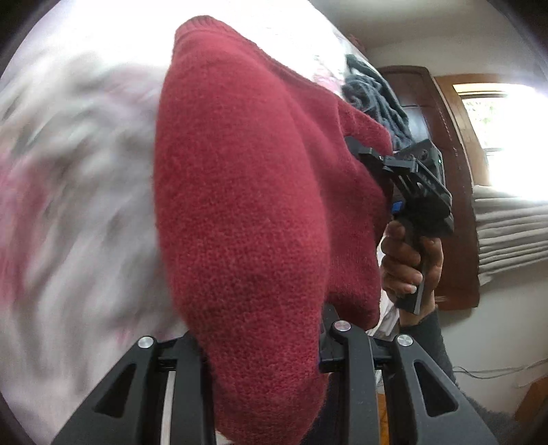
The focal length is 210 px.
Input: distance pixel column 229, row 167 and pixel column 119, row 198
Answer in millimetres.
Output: Approx. 115 mm.
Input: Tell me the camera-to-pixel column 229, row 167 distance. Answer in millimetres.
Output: Approx. 83 mm.
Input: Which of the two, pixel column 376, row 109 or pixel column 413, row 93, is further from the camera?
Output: Pixel column 413, row 93.
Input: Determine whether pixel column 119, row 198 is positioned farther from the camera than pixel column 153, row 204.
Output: No.
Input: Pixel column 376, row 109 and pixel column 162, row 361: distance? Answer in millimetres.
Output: Approx. 935 mm.
